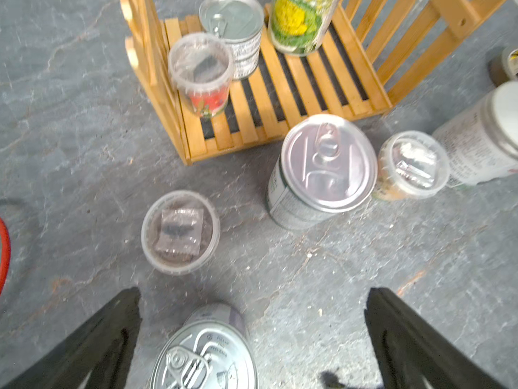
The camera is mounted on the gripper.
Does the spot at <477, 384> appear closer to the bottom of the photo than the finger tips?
Yes.
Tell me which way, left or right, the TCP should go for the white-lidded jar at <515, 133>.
Right.
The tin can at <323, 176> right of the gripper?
Yes.
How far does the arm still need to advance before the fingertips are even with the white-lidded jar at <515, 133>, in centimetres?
15.6 centimetres.
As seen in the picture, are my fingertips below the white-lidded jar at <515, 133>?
Yes.
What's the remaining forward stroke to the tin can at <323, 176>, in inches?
3.8 inches.
